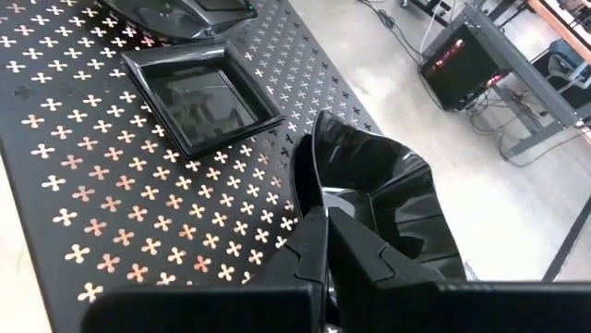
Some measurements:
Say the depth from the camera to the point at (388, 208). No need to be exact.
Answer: roughly 0.2 meters
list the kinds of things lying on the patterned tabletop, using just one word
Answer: dishes
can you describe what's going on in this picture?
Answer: a dark gripper is at a shiny black dish with a wavy rim, near the edge of a black tabletop covered in a repeating pattern. two more glossy black dishes sit on the tabletop, one of them square. beyond it there's a pale floor with cables and some equipment with red lights.
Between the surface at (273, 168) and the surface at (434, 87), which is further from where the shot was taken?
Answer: the surface at (434, 87)
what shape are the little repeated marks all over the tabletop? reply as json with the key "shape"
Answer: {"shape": "four-armed cross"}
